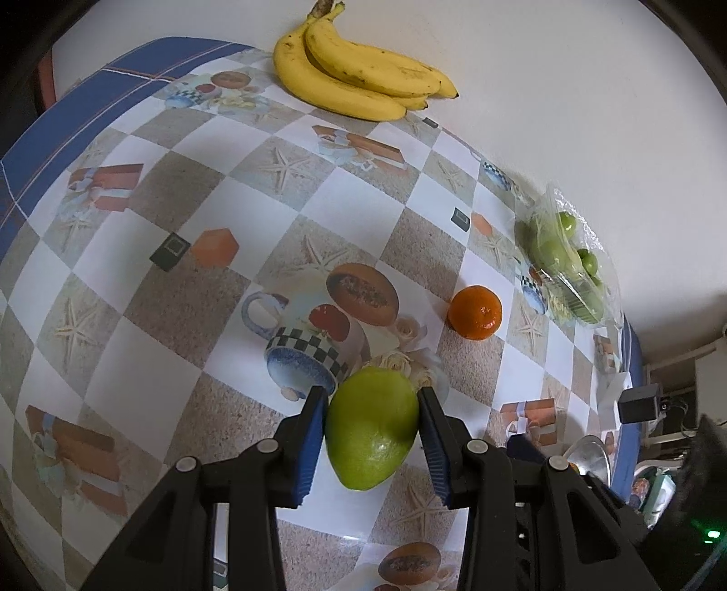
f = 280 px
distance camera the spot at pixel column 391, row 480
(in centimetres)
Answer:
16.1 cm
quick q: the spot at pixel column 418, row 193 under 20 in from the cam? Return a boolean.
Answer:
True
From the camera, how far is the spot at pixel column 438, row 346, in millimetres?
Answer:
201 mm
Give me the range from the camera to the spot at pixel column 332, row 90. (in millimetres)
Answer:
212 mm
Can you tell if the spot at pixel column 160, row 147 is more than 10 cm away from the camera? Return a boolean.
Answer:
True
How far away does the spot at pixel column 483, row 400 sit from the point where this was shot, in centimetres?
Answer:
20.5 cm
